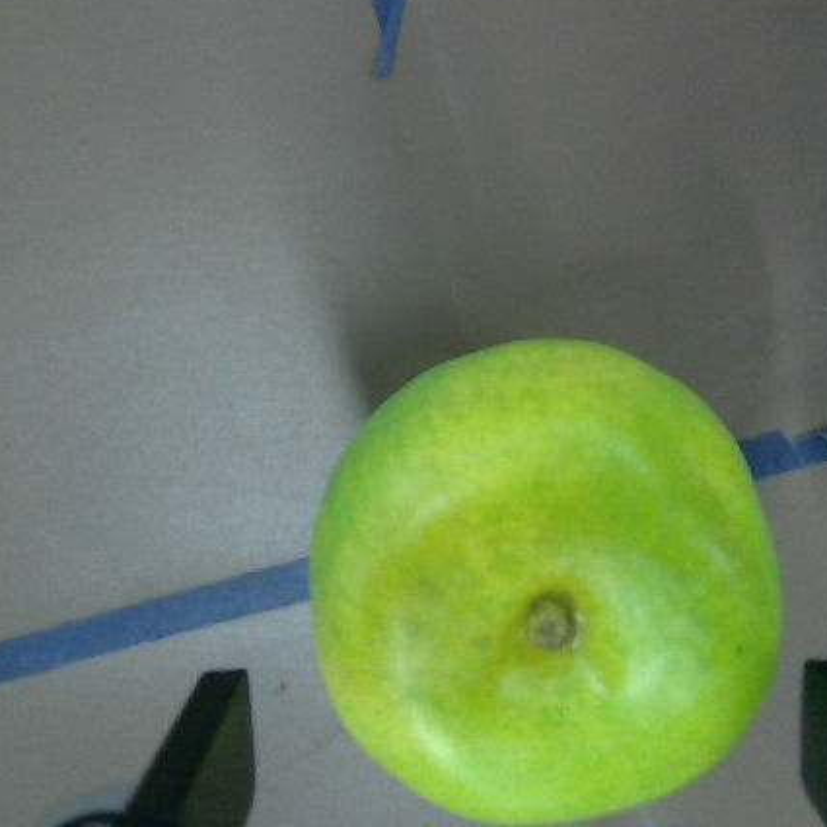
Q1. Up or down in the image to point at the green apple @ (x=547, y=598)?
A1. That's a move up.

